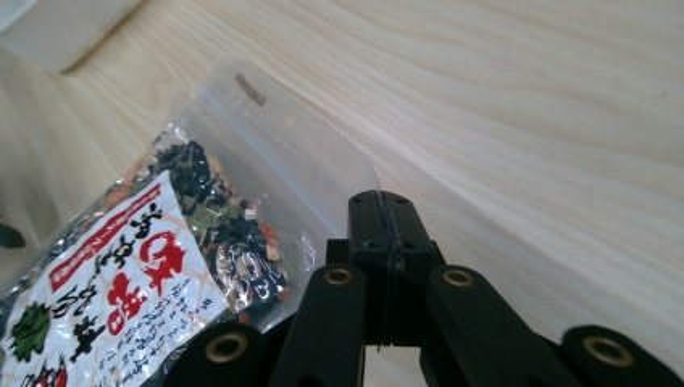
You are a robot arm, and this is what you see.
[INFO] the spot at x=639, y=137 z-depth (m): 0.135
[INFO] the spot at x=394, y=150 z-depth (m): 0.167
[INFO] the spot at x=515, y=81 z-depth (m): 0.160
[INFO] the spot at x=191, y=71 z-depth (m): 0.241
